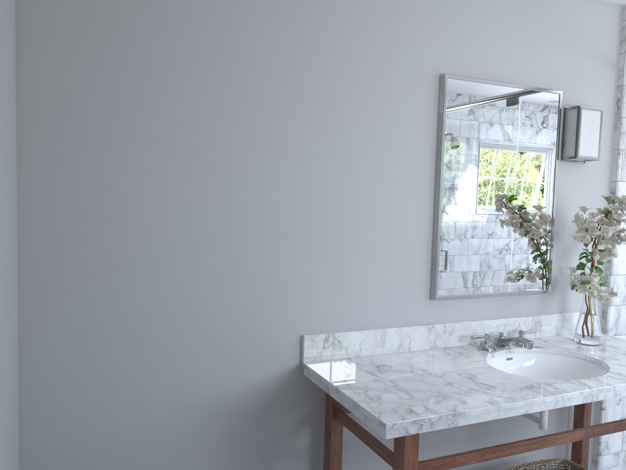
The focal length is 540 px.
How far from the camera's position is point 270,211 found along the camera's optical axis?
2.07 m

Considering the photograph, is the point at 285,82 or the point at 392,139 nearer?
the point at 285,82

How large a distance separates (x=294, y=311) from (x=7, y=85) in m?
1.23

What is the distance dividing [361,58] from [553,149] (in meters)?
1.09

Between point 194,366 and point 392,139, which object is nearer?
point 194,366

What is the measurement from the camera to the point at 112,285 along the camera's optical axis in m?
1.86

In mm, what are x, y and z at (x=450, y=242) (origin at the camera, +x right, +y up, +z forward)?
(606, -34, 2395)

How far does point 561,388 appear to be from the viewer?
6.38 feet

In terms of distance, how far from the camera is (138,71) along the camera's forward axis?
184 centimetres

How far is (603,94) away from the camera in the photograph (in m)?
2.75

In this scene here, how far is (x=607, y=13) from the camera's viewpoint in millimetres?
2717

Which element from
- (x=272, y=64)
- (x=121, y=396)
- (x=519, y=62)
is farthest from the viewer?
(x=519, y=62)

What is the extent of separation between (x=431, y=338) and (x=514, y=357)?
0.40 meters

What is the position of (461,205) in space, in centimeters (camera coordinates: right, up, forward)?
(66, 13, 240)

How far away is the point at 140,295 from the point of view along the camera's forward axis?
190 cm

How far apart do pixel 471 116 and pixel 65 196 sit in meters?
1.67

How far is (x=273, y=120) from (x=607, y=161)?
1.83 meters

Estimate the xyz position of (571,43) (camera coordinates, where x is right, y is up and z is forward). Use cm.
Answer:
(125, 93, 263)

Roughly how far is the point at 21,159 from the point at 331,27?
1.21 metres

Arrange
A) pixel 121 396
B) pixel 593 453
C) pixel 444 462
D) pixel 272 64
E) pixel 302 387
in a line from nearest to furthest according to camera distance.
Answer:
pixel 444 462
pixel 121 396
pixel 272 64
pixel 302 387
pixel 593 453

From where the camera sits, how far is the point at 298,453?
2.20 meters

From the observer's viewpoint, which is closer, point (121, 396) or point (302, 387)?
point (121, 396)

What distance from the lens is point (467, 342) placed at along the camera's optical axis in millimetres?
2486
